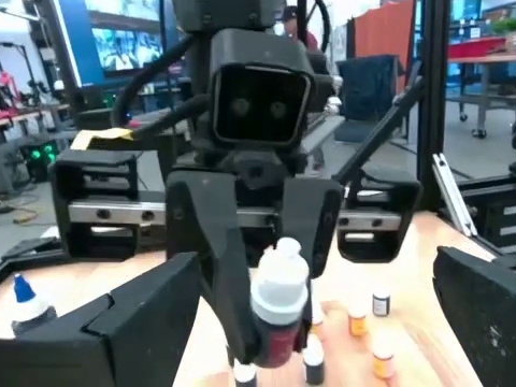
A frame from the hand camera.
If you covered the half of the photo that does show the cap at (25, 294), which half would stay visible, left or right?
Right
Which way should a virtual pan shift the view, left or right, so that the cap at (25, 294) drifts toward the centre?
Left
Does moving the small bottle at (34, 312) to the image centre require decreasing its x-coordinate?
No
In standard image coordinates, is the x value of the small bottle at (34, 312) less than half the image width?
Yes
